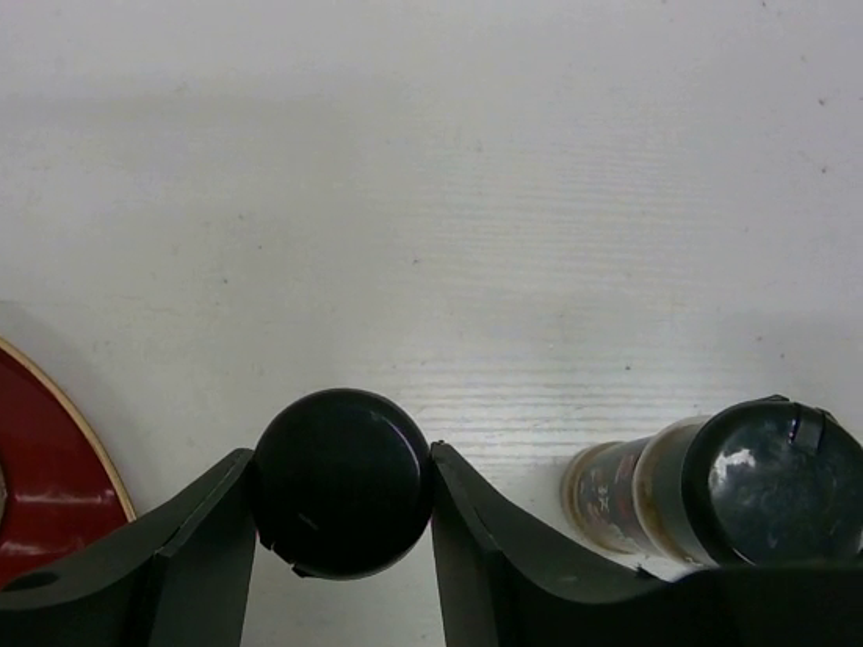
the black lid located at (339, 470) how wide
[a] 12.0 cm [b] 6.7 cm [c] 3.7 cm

c

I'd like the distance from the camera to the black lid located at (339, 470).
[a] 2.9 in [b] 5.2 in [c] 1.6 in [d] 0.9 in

b

